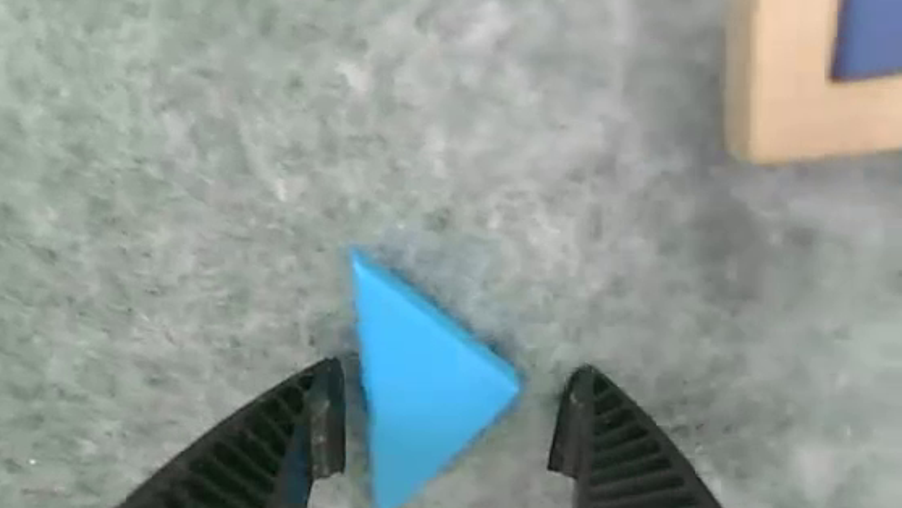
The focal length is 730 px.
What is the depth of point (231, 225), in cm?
11.2
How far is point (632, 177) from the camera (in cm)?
11.2
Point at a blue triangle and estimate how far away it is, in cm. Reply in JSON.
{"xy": [424, 376], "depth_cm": 11.5}
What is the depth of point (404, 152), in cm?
10.8
